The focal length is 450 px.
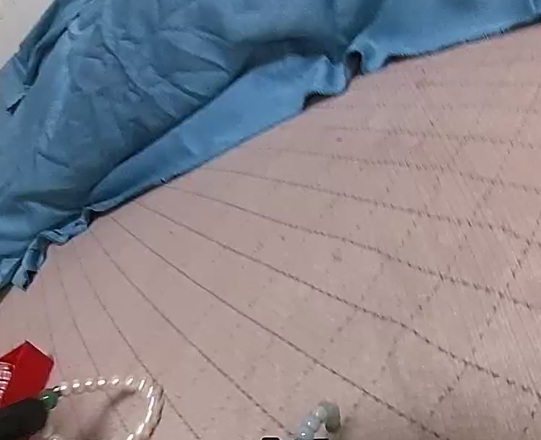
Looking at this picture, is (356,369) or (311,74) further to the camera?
(311,74)

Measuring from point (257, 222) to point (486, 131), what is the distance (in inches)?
6.80

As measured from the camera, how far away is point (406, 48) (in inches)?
16.50

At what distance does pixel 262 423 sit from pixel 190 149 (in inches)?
15.44

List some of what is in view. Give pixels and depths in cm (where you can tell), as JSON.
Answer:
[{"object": "pink quilted bed", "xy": [512, 269], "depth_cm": 17.3}, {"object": "bead bracelet", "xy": [312, 422]}, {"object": "pearl necklace", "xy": [122, 422]}]

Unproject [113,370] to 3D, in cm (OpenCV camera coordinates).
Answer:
(-11.6, 10.4, 29.5)

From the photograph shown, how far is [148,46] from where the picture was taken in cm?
49.7

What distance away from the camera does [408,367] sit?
16.8cm

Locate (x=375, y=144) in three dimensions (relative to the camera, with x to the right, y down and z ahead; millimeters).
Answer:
(75, -57, 317)

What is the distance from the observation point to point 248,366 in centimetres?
22.1

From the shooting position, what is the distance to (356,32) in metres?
0.476

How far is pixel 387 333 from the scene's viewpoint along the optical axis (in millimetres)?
188

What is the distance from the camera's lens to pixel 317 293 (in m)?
0.235

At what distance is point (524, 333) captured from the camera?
0.148 m

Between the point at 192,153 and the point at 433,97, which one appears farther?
the point at 192,153

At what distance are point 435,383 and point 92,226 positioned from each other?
0.555 metres

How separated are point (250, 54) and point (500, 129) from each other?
0.319m

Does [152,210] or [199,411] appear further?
[152,210]
